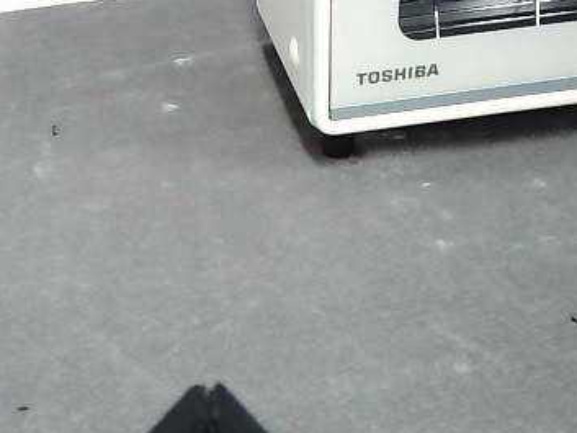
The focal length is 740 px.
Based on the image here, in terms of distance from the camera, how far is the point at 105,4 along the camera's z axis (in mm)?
674

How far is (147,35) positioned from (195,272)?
32.0cm

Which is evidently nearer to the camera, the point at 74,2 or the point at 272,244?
the point at 272,244

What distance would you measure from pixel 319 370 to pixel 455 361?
51mm

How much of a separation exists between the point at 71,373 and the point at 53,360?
1.2cm

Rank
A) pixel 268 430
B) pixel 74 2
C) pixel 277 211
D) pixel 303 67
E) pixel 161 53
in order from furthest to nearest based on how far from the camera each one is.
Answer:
pixel 74 2
pixel 161 53
pixel 303 67
pixel 277 211
pixel 268 430

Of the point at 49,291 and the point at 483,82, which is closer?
the point at 49,291

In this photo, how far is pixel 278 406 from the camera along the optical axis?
0.27 metres

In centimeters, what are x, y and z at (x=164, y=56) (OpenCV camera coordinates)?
(-9.4, -12.1, 56.2)

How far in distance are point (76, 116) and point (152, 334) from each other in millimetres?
228

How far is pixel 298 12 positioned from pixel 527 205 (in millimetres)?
154

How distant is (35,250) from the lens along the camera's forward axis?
14.03 inches

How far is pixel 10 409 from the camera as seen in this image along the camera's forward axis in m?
0.27

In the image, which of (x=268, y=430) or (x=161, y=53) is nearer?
(x=268, y=430)

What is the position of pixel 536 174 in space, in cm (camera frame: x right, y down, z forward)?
(12.7, -2.1, 40.2)

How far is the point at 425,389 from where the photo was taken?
277 millimetres

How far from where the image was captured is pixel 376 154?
427 mm

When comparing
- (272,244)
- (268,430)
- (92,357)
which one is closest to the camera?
(268,430)

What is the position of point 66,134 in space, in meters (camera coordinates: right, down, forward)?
(-0.140, -0.052, 0.460)

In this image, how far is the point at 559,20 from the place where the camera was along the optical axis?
38.8 cm

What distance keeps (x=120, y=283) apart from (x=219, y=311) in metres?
0.05

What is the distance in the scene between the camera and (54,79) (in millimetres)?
534

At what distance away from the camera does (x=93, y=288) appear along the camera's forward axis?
0.33 meters
